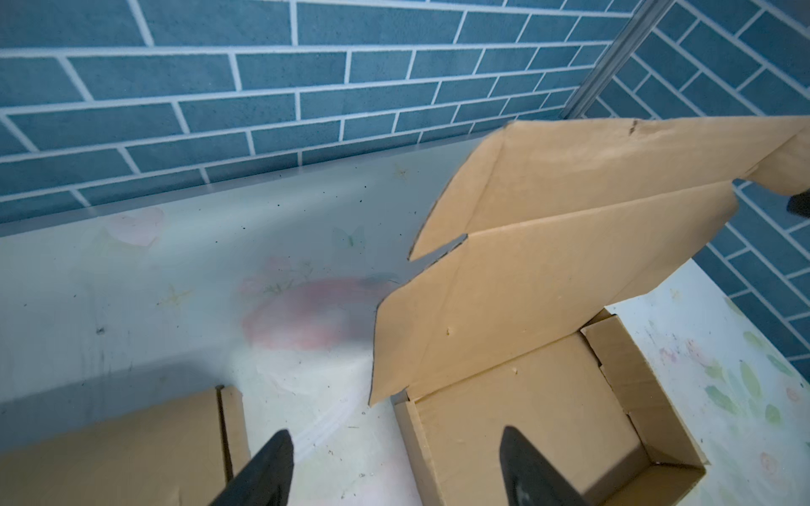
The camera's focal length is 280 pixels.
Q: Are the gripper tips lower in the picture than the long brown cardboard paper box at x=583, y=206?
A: Yes
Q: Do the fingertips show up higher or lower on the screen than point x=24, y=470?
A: Higher
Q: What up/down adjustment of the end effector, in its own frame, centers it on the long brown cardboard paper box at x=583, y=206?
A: 0.050 meters up
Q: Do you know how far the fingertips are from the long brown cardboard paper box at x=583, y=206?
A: Approximately 0.150 meters
